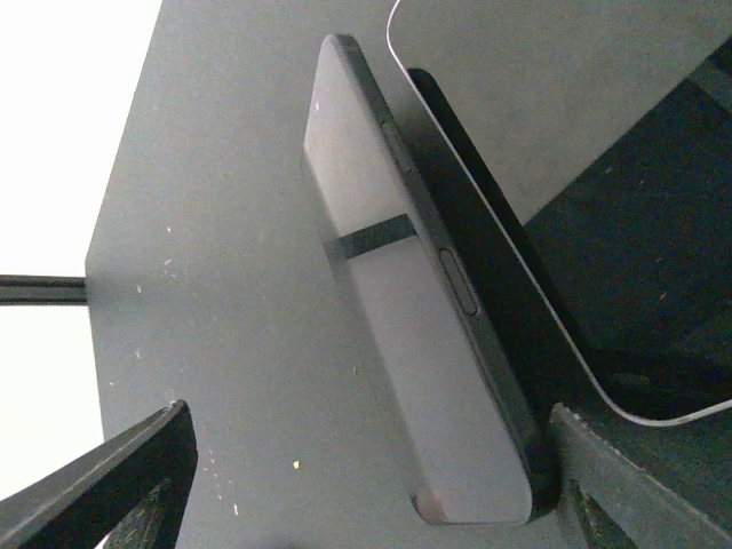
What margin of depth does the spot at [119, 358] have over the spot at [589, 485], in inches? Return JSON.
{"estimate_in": 13.9}
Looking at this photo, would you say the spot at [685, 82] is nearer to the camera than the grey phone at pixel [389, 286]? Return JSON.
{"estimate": true}
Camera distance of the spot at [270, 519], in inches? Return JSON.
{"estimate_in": 8.5}
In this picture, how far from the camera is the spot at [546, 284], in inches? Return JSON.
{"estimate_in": 4.4}
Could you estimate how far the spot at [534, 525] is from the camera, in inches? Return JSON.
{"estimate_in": 4.6}
